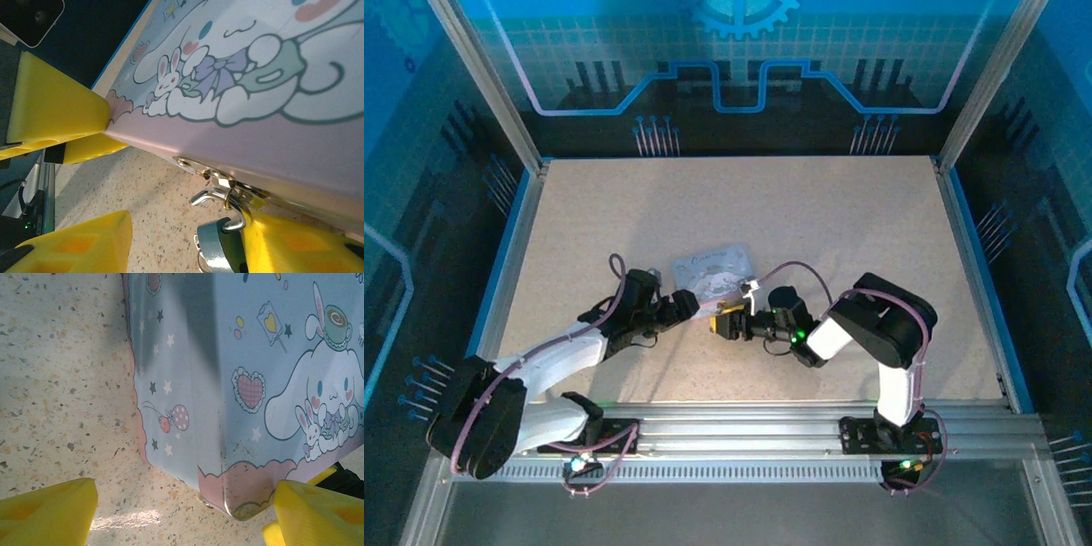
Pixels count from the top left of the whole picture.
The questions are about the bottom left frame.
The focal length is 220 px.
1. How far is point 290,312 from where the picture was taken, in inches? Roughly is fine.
About 4 in from the camera.
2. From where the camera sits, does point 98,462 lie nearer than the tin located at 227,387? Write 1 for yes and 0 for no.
0
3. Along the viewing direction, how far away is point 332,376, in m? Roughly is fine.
I'd estimate 0.12 m.
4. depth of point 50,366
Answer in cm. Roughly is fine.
About 11 cm from the camera.
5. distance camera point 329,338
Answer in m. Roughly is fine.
The camera is 0.11 m from point 329,338.
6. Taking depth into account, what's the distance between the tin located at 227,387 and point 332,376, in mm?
I get 80 mm.
